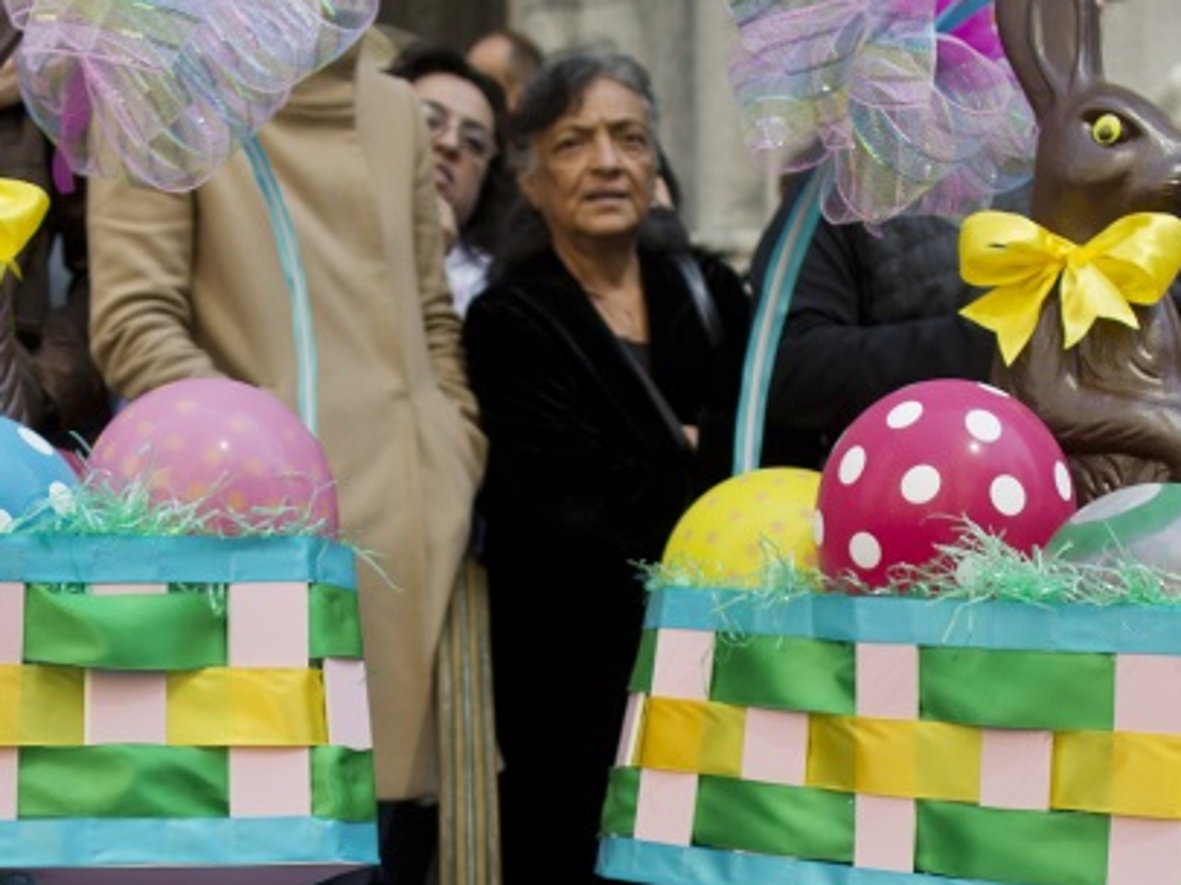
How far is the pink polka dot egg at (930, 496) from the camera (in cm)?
299.0
